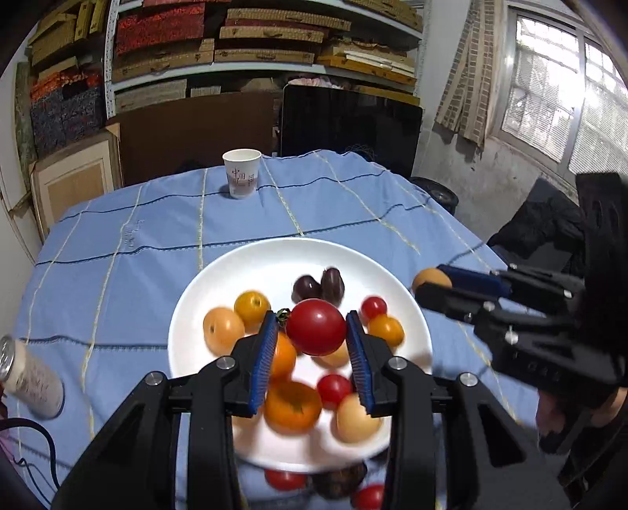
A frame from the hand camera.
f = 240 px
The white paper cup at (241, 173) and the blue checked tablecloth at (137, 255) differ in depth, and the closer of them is the blue checked tablecloth.
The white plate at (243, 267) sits 27.7 centimetres from the camera.
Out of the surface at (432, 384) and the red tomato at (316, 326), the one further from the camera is the red tomato at (316, 326).
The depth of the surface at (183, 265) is 30.1 centimetres.
